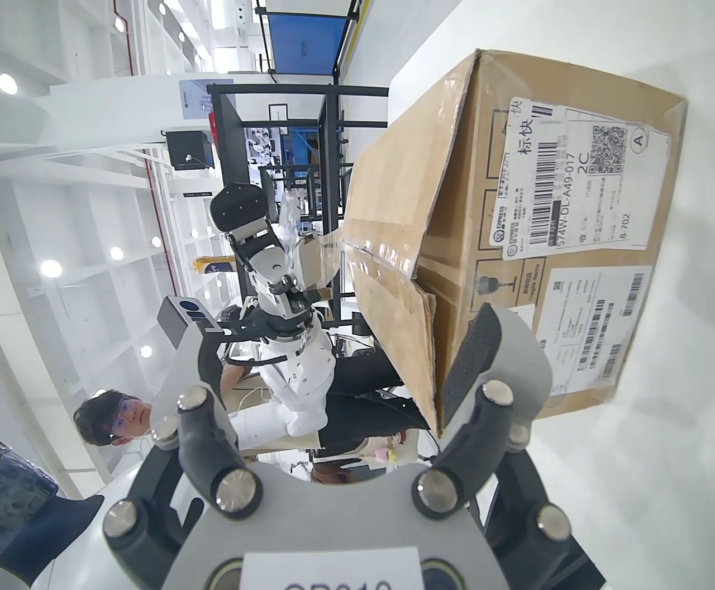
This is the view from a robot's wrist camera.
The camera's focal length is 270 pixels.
From the look of it, the surface at (342, 419) is 88.2 cm from the camera.
Comparing the surface at (466, 151) and the surface at (556, 372), the more distant object is the surface at (556, 372).
The surface at (255, 247) has a depth from the camera of 29.6 cm.
